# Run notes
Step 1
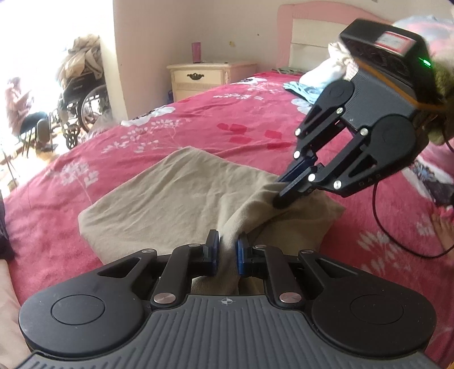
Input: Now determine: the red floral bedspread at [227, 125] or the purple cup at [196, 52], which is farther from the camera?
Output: purple cup
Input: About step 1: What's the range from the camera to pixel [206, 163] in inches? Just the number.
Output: 11.9
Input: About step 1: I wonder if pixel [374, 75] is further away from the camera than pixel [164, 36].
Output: No.
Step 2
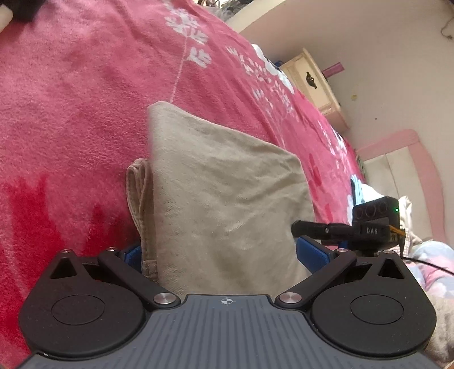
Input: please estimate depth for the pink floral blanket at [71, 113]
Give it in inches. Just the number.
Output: 4.3
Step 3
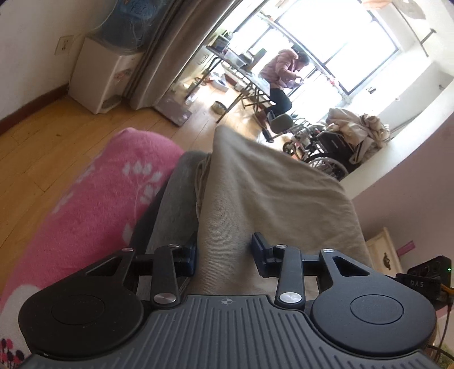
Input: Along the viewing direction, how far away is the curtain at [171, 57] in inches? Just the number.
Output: 34.9
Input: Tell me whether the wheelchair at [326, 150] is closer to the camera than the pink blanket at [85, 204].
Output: No.
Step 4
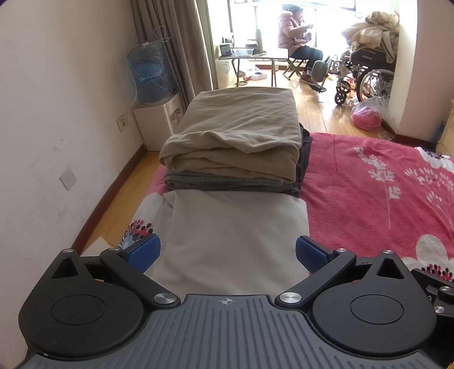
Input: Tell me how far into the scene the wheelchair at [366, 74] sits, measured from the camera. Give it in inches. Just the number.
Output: 51.6
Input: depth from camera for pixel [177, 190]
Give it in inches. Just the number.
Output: 12.9
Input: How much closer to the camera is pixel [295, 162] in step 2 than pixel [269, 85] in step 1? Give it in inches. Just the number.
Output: 24.8
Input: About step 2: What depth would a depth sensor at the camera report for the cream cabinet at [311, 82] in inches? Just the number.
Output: 45.3
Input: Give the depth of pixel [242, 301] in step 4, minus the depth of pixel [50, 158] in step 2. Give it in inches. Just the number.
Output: -1.4
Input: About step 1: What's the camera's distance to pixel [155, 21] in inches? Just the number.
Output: 46.0
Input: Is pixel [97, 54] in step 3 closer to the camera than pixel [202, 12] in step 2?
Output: No.
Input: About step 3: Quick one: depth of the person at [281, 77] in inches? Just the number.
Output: 79.1
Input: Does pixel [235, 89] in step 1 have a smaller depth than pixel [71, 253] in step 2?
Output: No.
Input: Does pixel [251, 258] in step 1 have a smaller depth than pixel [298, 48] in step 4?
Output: Yes.
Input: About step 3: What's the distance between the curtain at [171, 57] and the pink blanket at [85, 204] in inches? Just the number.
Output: 38.0
